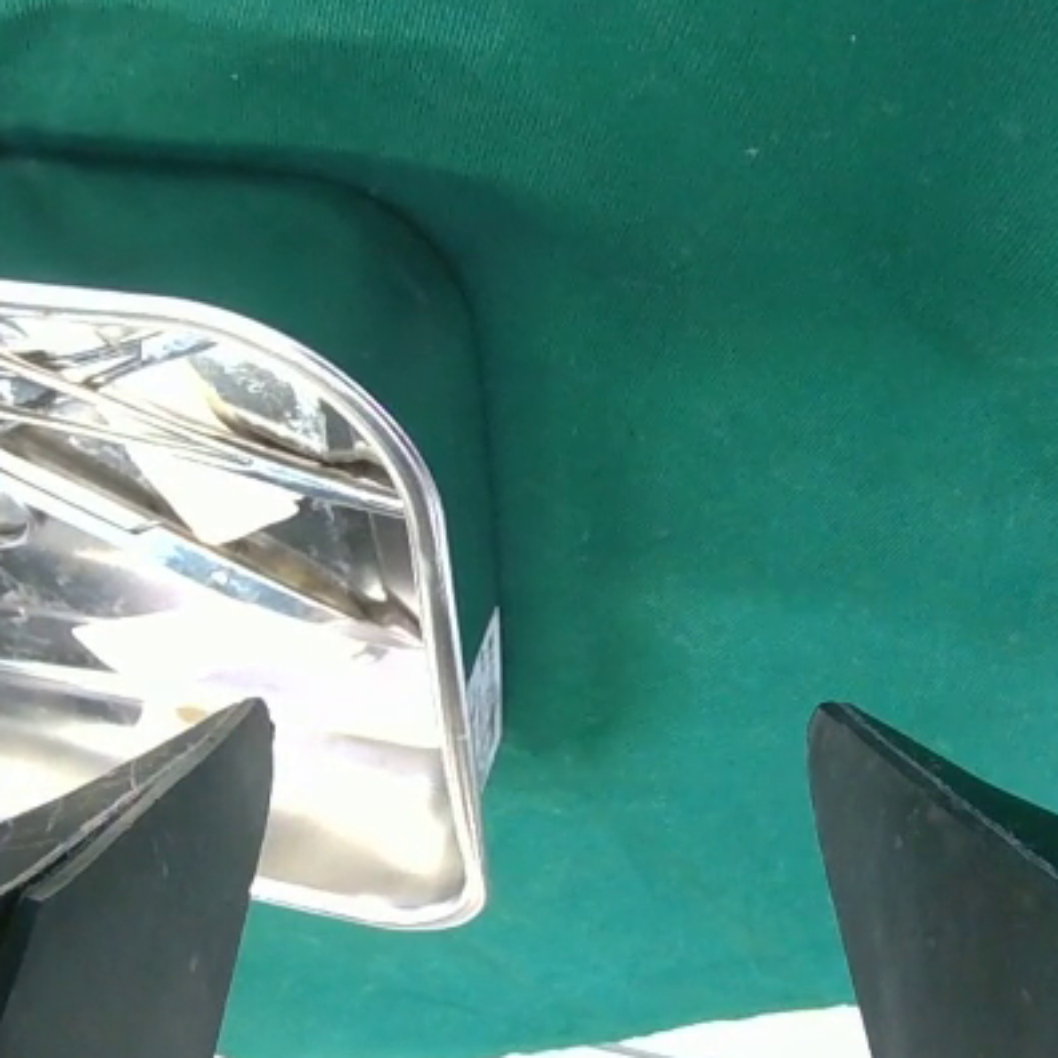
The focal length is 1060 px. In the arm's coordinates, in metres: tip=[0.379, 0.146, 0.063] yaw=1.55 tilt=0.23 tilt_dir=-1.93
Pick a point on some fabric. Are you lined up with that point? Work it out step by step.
Fabric: pixel (920, 279)
Going straight down, the gripper lands at: (603, 482)
Gap right in the picture ≈ 0.043 m
Gap up in the picture ≈ 0.047 m
Picture right, in the arm's axes = (cos(yaw), sin(yaw)) = (cos(1.55), sin(1.55)) = (0.021, 1.000)
Picture up, in the arm's axes = (-sin(yaw), cos(yaw)) = (-1.000, 0.021)
Move = gap right * picture right + gap up * picture up = 0.043 * (0.021, 1.000) + 0.047 * (-1.000, 0.021) = (-0.046, 0.044) m
Goal = tip + move = (0.379, 0.146) + (-0.046, 0.044) = (0.333, 0.190) m
Distance to move = sqrt((-0.046)^2 + 0.044^2) = 0.064 m
Lined up (within 0.02 m)? 0.064 >= 0.02, so no
